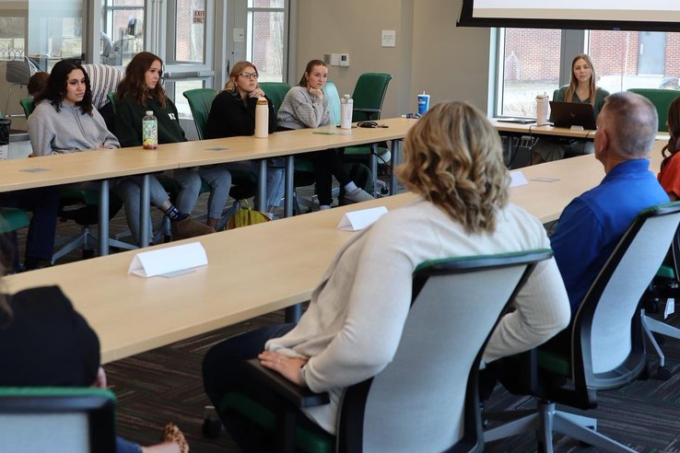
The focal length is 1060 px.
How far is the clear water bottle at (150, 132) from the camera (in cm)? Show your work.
Edges: (150, 110), (150, 149)
Actual size ≈ 21.0 cm
Size in the image = 149 − 110 = 39 px
Distance = focal length × actual size ÷ size in the image = 1060 × 21.0 ÷ 39 = 570.8 cm
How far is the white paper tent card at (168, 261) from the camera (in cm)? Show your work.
Edges: (128, 269), (207, 253)
Actual size ≈ 21.9 cm
Size in the image = √((207 − 128)² + (269 − 253)²) = 81 px
Distance = focal length × actual size ÷ size in the image = 1060 × 21.9 ÷ 81 = 286.6 cm
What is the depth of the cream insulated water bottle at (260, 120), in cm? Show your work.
Edges: (261, 96), (261, 138)
Actual size ≈ 25.4 cm
Size in the image = 138 − 96 = 42 px
Distance = focal length × actual size ÷ size in the image = 1060 × 25.4 ÷ 42 = 641.0 cm
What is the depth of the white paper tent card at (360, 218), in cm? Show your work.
Edges: (340, 220), (386, 212)
Actual size ≈ 16.2 cm
Size in the image = √((386 − 340)² + (220 − 212)²) = 47 px
Distance = focal length × actual size ÷ size in the image = 1060 × 16.2 ÷ 47 = 365.4 cm
